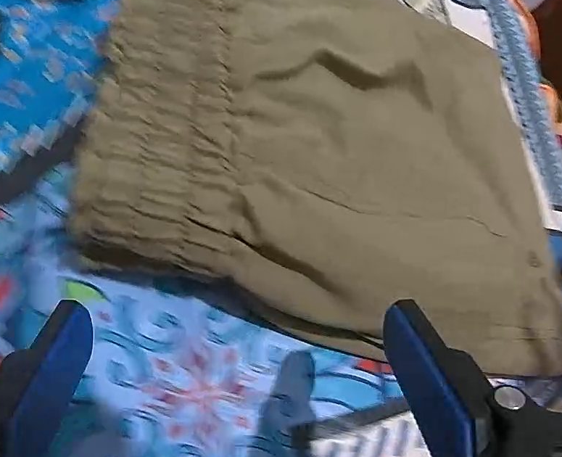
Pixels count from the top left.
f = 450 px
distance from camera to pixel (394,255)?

0.18 meters

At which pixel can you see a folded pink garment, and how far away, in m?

I don't see the folded pink garment anywhere in the frame.

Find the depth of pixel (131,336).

0.14 meters

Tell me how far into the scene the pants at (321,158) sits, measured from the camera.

0.18 meters

